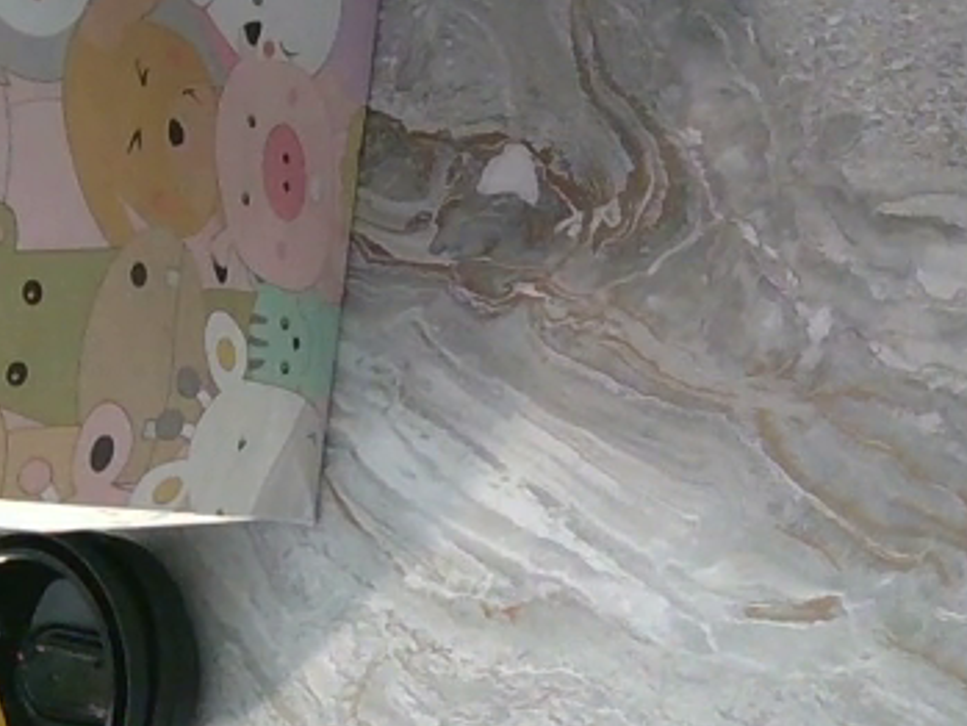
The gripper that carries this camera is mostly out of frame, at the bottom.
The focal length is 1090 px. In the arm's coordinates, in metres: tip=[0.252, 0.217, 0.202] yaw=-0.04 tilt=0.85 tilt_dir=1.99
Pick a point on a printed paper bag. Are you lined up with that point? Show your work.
Printed paper bag: pixel (1, 114)
Going straight down, the gripper lands at: (901, 665)
Error right in the picture ≈ -0.140 m
Error up in the picture ≈ 0.112 m
Picture right, in the arm's axes = (cos(yaw), sin(yaw)) = (cos(-0.04), sin(-0.04)) = (0.999, -0.040)
Picture up, in the arm's axes = (-sin(yaw), cos(yaw)) = (0.040, 0.999)
Move = error right × picture right + error up × picture up = -0.140 × (0.999, -0.040) + 0.112 × (0.040, 0.999) = (-0.135, 0.117) m
New position = tip + move = (0.252, 0.217) + (-0.135, 0.117) = (0.117, 0.334) m
Distance to move = √((-0.135)² + 0.117²) = 0.179 m
Lined up (within 0.02 m)? 0.179 ≥ 0.02, so no
